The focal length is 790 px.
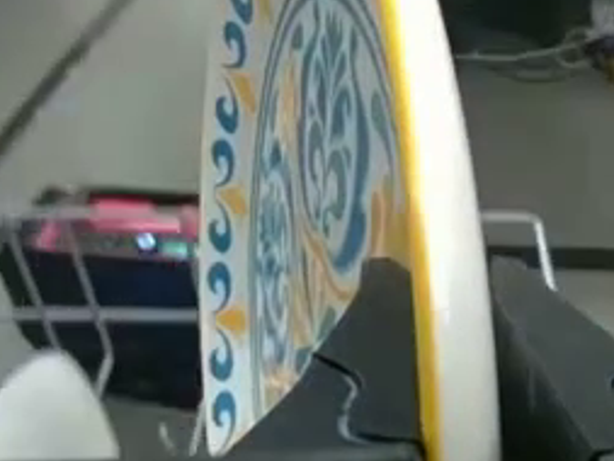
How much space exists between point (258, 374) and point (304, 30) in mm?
90

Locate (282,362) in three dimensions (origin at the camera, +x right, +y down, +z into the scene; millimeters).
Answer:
(-5, 30, 185)

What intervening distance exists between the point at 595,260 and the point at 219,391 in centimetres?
164.5

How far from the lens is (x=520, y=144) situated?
6.732ft

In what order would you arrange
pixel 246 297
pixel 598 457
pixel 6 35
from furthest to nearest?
pixel 6 35 → pixel 246 297 → pixel 598 457

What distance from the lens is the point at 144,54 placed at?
2.557m

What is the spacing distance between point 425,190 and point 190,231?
1262mm

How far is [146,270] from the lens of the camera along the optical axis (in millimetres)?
1302

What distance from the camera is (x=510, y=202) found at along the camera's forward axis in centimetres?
188.9

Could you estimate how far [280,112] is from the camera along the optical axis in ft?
0.588

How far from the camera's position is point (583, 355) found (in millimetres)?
75

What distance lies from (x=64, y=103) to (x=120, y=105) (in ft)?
0.565

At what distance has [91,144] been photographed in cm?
222.3

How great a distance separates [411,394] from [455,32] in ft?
7.715

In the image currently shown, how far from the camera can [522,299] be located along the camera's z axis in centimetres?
8.9

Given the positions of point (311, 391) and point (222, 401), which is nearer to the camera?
point (311, 391)

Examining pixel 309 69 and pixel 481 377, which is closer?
pixel 481 377

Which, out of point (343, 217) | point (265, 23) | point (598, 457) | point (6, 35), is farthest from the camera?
point (6, 35)

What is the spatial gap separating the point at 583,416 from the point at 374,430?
0.017m

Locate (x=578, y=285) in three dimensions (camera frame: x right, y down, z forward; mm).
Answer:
(596, 120, 1681)

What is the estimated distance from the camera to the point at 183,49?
2.564 meters

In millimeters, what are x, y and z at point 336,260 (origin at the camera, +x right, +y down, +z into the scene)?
(6, 5, 149)
